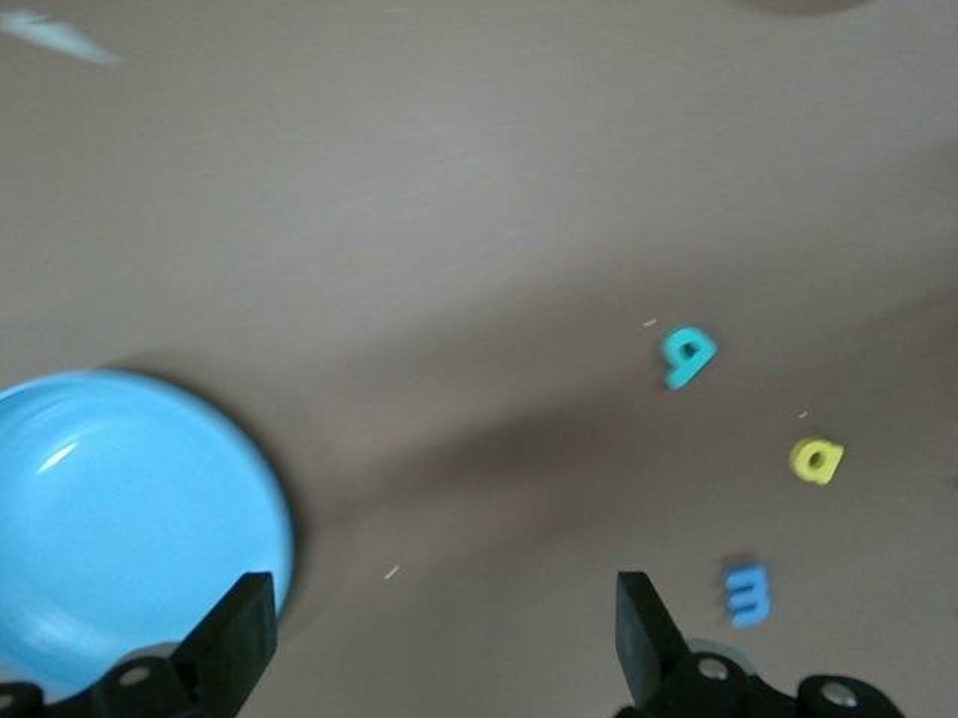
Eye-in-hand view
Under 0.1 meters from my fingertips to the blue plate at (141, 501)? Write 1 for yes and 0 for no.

0

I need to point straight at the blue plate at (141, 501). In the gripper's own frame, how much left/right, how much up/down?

0.189 meters to the left, 0.032 meters down

